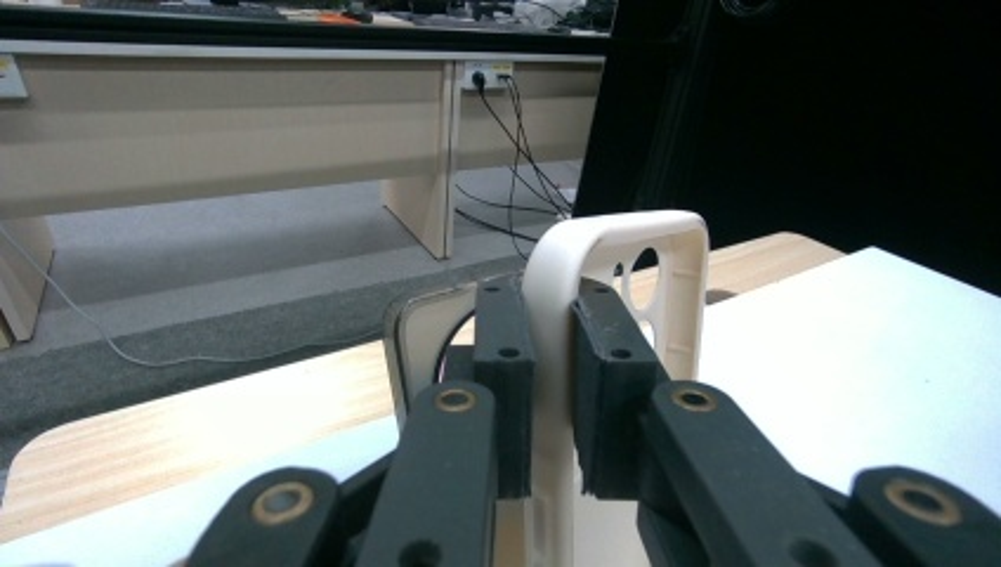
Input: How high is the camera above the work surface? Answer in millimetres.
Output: 238 millimeters.
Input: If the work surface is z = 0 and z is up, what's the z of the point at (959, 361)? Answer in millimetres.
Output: 0 millimeters.
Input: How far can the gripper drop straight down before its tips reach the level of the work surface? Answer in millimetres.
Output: 173 millimeters.
